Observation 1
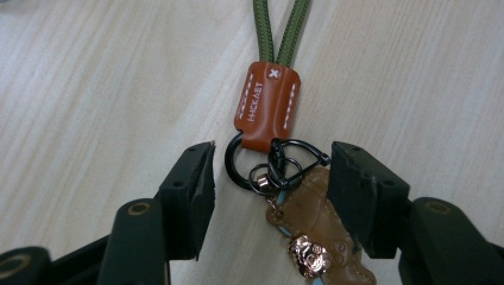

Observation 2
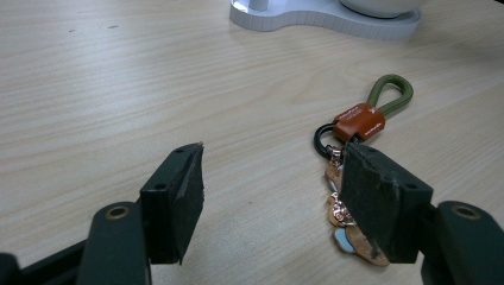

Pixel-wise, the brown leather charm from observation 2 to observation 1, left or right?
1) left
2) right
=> 1
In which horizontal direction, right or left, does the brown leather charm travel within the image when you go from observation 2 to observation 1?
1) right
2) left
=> 2
